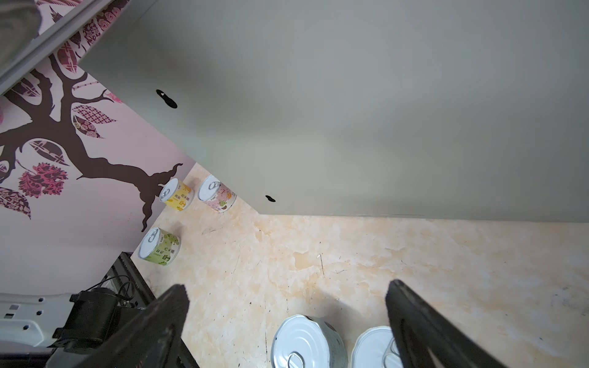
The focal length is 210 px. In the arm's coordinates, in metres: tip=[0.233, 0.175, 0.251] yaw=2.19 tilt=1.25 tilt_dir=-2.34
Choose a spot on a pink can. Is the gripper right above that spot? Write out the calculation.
Pink can: pixel (215, 194)
Going straight down, the gripper lands at: (368, 337)
Error right in the image ≈ -0.279 m
Error up in the image ≈ 0.270 m
Image right, in the arm's axes = (cos(yaw), sin(yaw)) = (cos(2.19), sin(2.19)) = (-0.580, 0.814)
Image up, in the arm's axes = (-sin(yaw), cos(yaw)) = (-0.814, -0.580)
Move = error right * image right + error up * image up = -0.279 * (-0.580, 0.814) + 0.270 * (-0.814, -0.580) = (-0.058, -0.384) m
New position = tip + move = (0.233, 0.175) + (-0.058, -0.384) = (0.175, -0.209) m
Length of the move = sqrt((-0.058)^2 + (-0.384)^2) = 0.388 m
Lined up (within 0.02 m)? 0.388 >= 0.02, so no
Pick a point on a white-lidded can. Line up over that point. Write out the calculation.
White-lidded can: pixel (307, 344)
Going straight down, the gripper lands at: (368, 337)
Error right in the image ≈ -0.069 m
Error up in the image ≈ -0.001 m
Image right, in the arm's axes = (cos(yaw), sin(yaw)) = (cos(2.19), sin(2.19)) = (-0.580, 0.814)
Image up, in the arm's axes = (-sin(yaw), cos(yaw)) = (-0.814, -0.580)
Move = error right * image right + error up * image up = -0.069 * (-0.580, 0.814) + (-0.001) * (-0.814, -0.580) = (0.041, -0.056) m
New position = tip + move = (0.233, 0.175) + (0.041, -0.056) = (0.274, 0.119) m
Length of the move = sqrt(0.041^2 + (-0.056)^2) = 0.069 m
Lined up to begin with (within 0.02 m)? 0.069 >= 0.02, so no
